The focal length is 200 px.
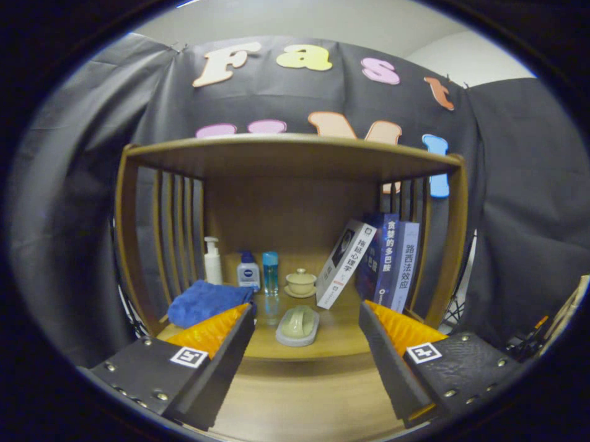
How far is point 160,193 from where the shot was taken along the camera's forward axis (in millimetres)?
337

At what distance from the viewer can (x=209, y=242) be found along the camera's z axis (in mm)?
500

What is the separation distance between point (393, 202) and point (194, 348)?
545mm

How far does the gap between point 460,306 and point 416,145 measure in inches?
45.04

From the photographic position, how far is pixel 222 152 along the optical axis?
272 mm

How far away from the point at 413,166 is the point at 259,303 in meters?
0.495

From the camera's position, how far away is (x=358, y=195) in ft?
1.958

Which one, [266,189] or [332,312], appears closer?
[332,312]

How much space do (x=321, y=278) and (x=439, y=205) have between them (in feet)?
1.973

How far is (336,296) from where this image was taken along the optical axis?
44.1 centimetres

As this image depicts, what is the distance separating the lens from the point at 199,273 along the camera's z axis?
50.7 cm

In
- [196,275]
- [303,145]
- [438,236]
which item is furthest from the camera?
[438,236]

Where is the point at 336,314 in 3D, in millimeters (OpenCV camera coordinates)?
(94, 249, 421)

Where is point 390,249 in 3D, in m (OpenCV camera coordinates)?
(0.198, 0.068, 0.388)

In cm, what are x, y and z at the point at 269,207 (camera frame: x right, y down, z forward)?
(-7.4, -4.7, 59.1)

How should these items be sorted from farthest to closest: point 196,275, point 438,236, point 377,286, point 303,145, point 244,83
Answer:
point 438,236
point 244,83
point 196,275
point 377,286
point 303,145

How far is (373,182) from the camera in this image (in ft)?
1.878

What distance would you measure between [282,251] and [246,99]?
0.621 metres

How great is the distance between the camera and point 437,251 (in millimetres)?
711

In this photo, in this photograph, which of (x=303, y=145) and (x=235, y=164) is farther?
(x=235, y=164)

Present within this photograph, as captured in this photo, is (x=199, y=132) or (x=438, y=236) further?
(x=438, y=236)

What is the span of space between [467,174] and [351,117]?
630 millimetres

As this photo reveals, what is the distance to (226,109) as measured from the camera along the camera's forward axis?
1.924 feet
